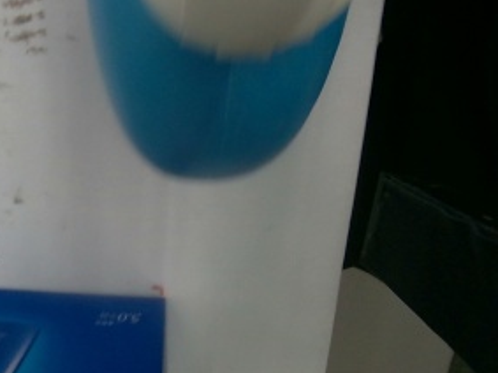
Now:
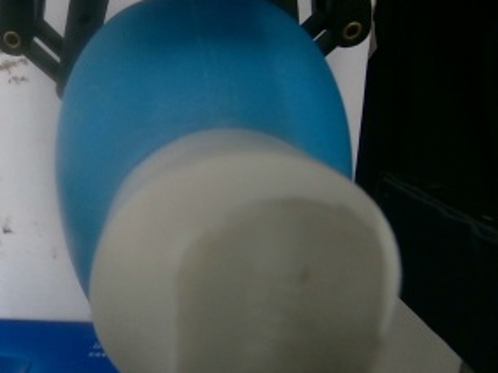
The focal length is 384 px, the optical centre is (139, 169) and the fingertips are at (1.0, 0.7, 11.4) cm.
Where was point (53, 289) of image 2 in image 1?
[62, 260]
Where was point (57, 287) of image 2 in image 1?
[65, 258]
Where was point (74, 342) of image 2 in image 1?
[82, 311]
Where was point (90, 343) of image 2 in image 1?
[97, 312]
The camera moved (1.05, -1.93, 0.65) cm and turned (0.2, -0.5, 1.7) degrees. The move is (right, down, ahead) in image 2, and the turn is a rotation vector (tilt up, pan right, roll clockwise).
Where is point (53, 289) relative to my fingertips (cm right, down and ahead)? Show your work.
Same point in image 1: (62, 260)
Lens distortion: small
With the camera's turn undone = (62, 260) rotated by (-0.2, 0.5, -1.7) degrees = (68, 263)
Parallax in y = 263 - 289 = -26 px
Pixels from centre = 263 - 169 = 94 px
Depth = (focal length × move down - pixels from centre × move ahead) / parallax = (384 × (-1.93) - 94 × 0.65) / (-26) = (-741.12 - 61.1) / (-26) = -802.22 / (-26) = 30.9 cm
Right of the camera = (x - centre x) × depth / focal length = (53 - 139) × 30.9 / 384 = -6.9 cm
Down from the camera = (y - centre y) × depth / focal length = (289 - 169) × 30.9 / 384 = 9.7 cm
Offset = (right, down, depth) - fingertips = (-6.9, 9.7, 30.9) - (1.0, 0.7, 11.4) = (-7.9, 9.0, 19.5) cm
Would the fingertips close on that exact spot? no
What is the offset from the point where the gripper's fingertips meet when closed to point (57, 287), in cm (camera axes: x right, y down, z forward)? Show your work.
Same point in image 1: (65, 258)
Lens distortion: small
With the camera's turn undone = (65, 258) rotated by (-0.2, 0.5, -1.7) degrees = (71, 261)
Parallax in y = 261 - 287 = -26 px
Pixels from centre = 261 - 169 = 92 px
Depth = (focal length × move down - pixels from centre × move ahead) / parallax = (384 × (-1.93) - 92 × 0.65) / (-26) = (-741.12 - 59.8) / (-26) = -800.92 / (-26) = 30.8 cm
Right of the camera = (x - centre x) × depth / focal length = (57 - 139) × 30.8 / 384 = -6.6 cm
Down from the camera = (y - centre y) × depth / focal length = (287 - 169) × 30.8 / 384 = 9.5 cm
Offset = (right, down, depth) - fingertips = (-6.6, 9.5, 30.8) - (1.0, 0.7, 11.4) = (-7.6, 8.8, 19.4) cm
Would the fingertips close on that exact spot? no
